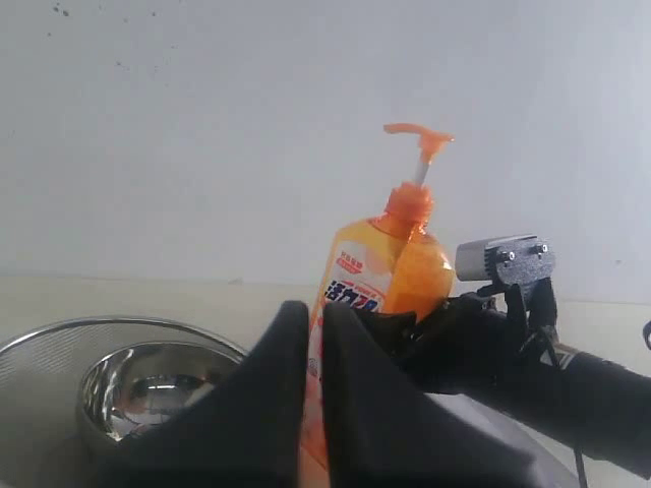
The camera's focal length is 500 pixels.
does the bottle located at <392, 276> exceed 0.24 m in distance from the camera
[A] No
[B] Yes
[B]
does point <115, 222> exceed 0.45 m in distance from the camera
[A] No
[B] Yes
[B]
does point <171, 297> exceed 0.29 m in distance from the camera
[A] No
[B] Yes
[B]
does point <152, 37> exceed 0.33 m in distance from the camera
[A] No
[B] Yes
[B]
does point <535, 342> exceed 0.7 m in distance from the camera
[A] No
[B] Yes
[A]
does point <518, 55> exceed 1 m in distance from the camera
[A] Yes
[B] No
[B]
